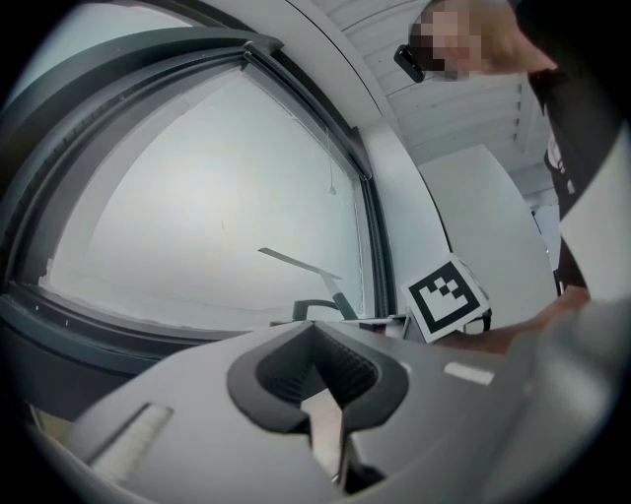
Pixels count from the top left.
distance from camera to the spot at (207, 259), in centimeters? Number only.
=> 18.8
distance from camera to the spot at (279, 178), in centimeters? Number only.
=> 34.5
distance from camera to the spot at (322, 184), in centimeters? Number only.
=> 51.4
